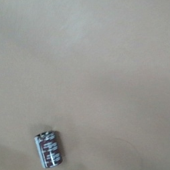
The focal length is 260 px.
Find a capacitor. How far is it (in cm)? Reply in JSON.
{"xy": [49, 149], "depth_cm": 36.4}
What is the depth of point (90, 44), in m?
0.360
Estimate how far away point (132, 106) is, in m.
0.372
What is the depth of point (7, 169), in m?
0.393
